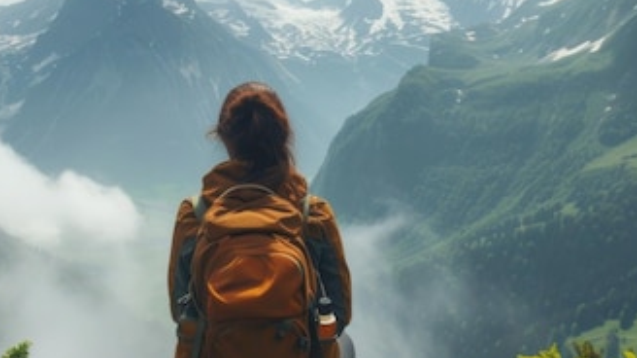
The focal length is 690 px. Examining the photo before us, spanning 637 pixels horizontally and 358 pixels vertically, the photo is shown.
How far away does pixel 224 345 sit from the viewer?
6325 millimetres

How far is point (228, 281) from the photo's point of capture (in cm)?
632

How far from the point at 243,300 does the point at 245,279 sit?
25cm

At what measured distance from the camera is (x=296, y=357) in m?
6.46

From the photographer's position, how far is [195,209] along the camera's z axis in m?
7.36

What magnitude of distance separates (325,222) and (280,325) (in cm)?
141

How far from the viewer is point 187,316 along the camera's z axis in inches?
272

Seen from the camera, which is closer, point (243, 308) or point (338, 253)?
point (243, 308)

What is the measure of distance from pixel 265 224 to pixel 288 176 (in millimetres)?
993

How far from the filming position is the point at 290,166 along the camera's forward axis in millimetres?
7676

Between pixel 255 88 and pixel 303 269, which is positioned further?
pixel 255 88

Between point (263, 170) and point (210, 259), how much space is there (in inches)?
54.7

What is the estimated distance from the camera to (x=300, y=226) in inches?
279

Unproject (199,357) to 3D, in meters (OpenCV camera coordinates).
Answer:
(-1.18, 1.76, 6.67)

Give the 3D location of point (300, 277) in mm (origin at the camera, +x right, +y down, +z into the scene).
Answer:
(-183, 931, 6453)

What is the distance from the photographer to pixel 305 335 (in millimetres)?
6473

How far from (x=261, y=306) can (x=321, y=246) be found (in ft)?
4.42

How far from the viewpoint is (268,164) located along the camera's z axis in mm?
7701

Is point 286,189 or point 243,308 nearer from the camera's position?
point 243,308

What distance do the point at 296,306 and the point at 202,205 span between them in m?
1.70

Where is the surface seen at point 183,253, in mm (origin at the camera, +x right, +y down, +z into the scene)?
(-1477, 822, 7383)
